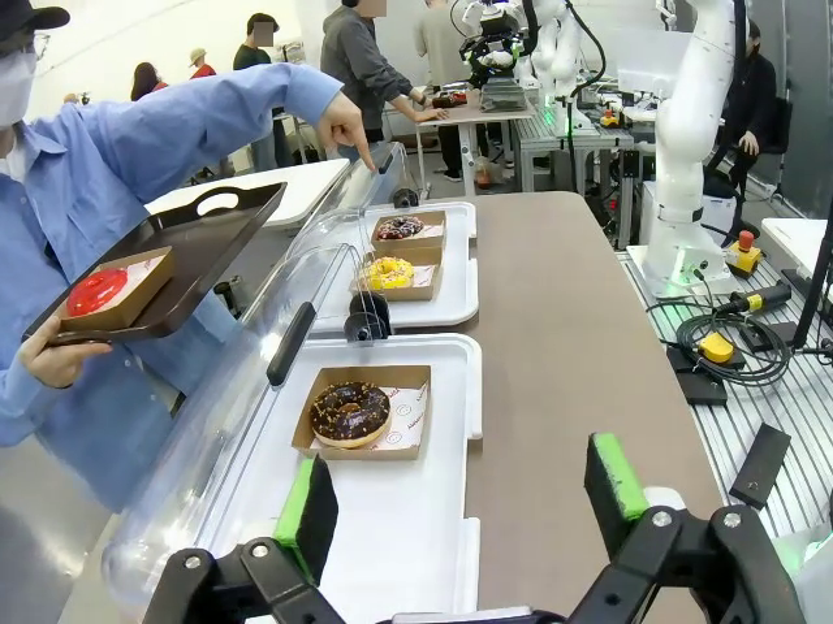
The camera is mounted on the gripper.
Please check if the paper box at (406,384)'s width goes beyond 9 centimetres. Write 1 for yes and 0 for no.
1

